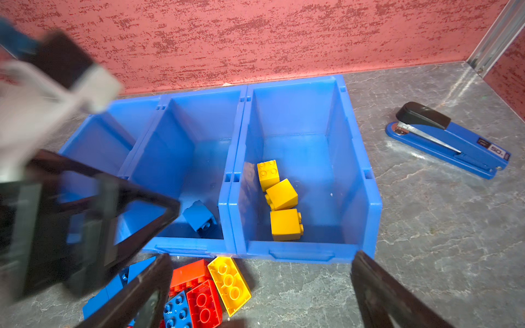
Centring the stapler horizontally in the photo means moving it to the left.
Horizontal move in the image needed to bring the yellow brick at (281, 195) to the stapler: right.
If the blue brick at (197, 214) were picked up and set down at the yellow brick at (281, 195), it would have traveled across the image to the right.
